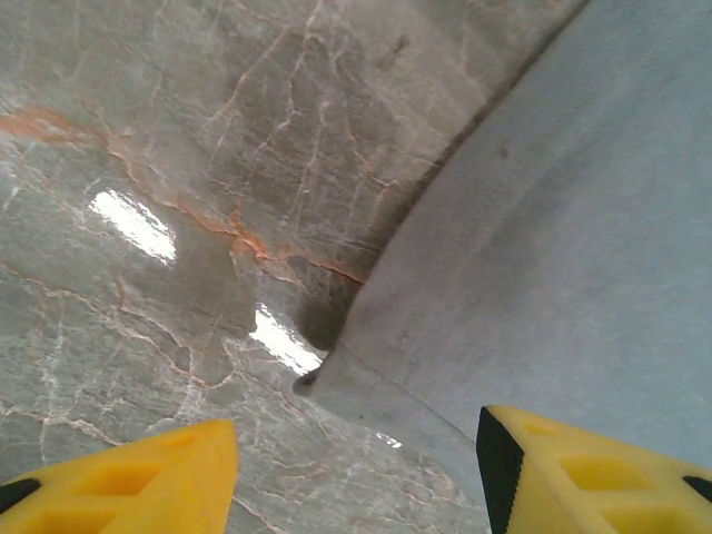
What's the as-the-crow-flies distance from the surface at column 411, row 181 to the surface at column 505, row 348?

5.9 cm.

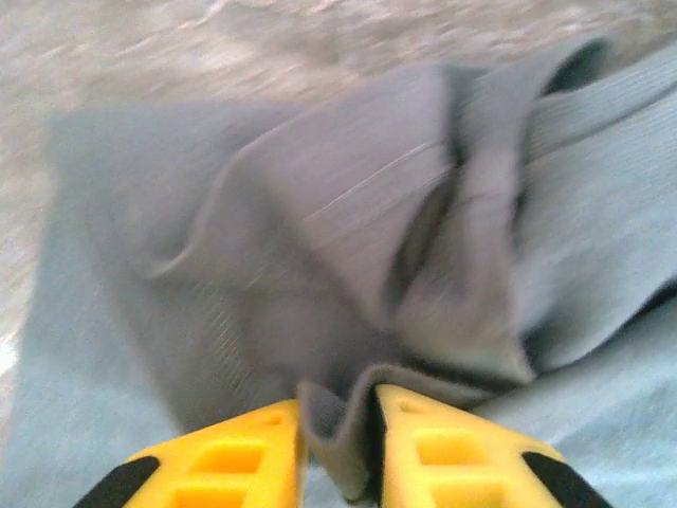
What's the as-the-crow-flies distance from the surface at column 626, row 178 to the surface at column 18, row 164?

13.5 cm.

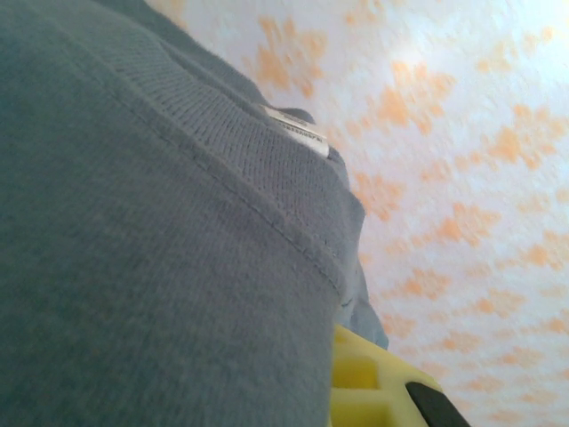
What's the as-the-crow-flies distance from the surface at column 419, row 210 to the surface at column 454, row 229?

4.5 cm.

